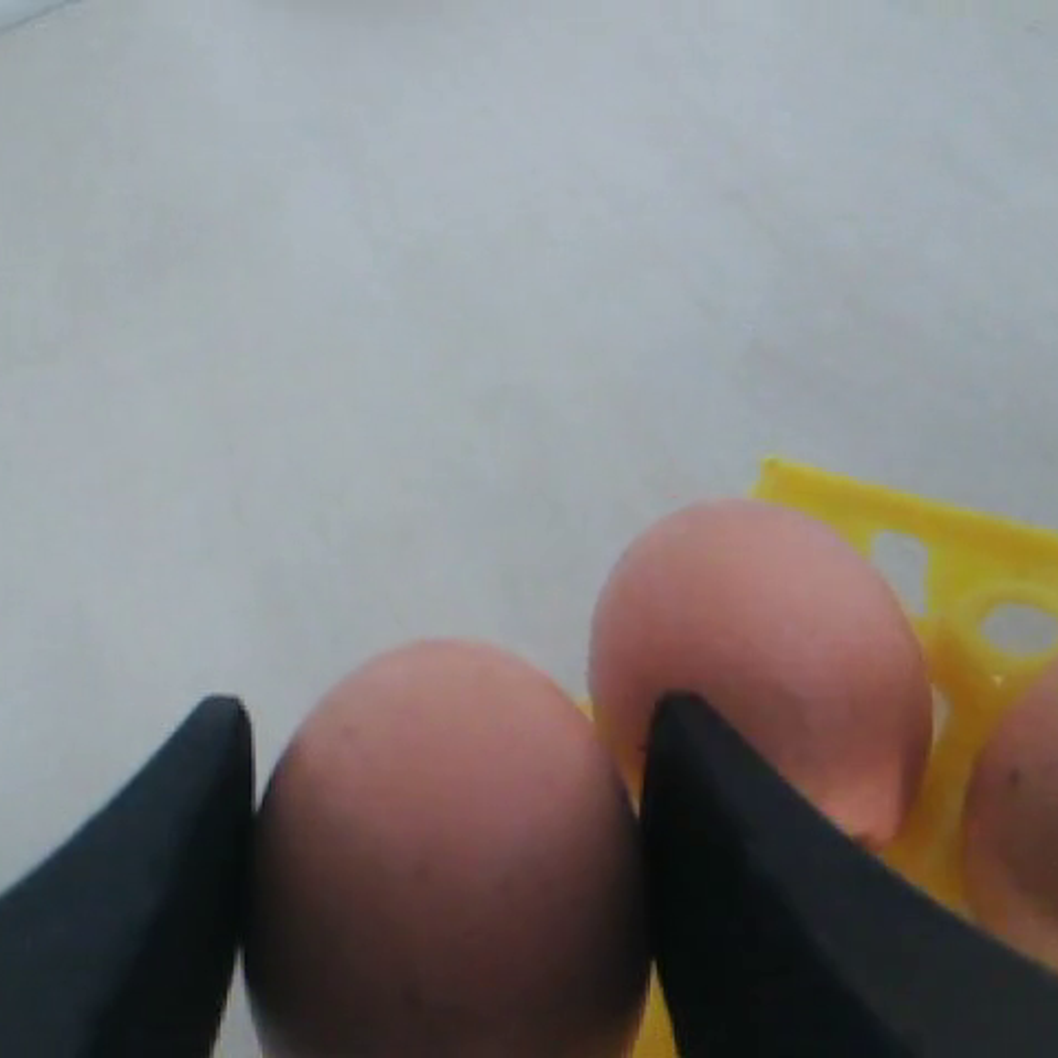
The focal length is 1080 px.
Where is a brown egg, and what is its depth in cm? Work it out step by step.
Pixel: (448, 869)
Edges: (256, 849), (638, 849)
Apparent span = 638 - 256 = 382 px
Actual span: about 3.6 cm
Depth = focal length * actual span / apparent span = 1080 * 3.6 / 382 = 10.2 cm
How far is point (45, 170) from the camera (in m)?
0.442
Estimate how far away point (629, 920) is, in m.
0.099
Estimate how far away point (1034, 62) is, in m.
0.312
